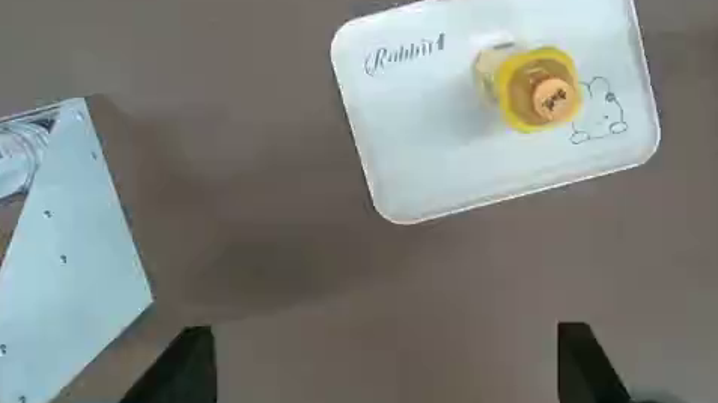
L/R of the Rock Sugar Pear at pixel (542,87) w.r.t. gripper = right
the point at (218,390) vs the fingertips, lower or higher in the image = lower
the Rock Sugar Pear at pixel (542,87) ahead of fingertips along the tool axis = 23.7cm
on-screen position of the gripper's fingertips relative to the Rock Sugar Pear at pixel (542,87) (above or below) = below
